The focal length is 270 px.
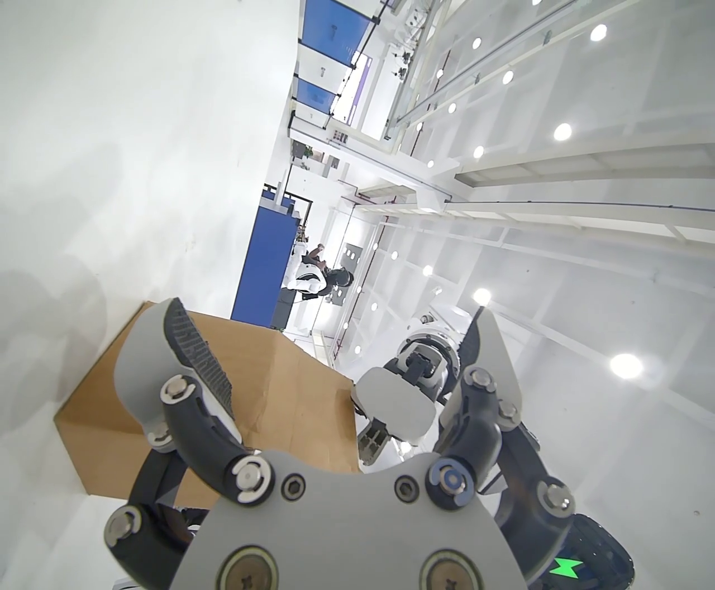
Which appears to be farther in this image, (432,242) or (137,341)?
(432,242)

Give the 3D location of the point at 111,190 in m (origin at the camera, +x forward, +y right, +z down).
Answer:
(0.099, -0.092, -0.044)

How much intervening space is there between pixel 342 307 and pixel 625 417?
7990 mm

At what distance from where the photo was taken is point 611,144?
13.646 ft

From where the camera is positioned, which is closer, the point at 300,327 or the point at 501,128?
the point at 501,128

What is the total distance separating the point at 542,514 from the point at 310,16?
207.02 inches

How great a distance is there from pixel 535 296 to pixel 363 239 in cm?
549.0

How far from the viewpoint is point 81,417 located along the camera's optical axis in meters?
0.103

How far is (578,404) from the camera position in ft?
18.973

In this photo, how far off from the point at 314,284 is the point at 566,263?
6918 mm

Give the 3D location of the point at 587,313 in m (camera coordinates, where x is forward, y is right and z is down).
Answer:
(5.978, 5.616, 0.247)

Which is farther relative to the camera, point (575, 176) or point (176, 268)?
point (575, 176)

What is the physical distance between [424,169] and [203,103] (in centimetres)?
843.9

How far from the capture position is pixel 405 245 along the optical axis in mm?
9410

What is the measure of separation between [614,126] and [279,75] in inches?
256.63

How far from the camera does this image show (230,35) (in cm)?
16.0

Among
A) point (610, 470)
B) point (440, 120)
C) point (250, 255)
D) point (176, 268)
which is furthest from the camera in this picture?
point (440, 120)

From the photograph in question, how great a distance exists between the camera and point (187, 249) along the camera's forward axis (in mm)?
211

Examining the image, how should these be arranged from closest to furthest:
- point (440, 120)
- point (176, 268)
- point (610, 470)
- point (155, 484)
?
point (155, 484)
point (176, 268)
point (610, 470)
point (440, 120)

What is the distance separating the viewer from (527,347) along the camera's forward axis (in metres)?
7.158

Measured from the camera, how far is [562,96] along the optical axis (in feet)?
15.786

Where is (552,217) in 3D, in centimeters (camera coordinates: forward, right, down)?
(531.4, 420.9, -174.9)

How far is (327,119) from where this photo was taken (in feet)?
21.085
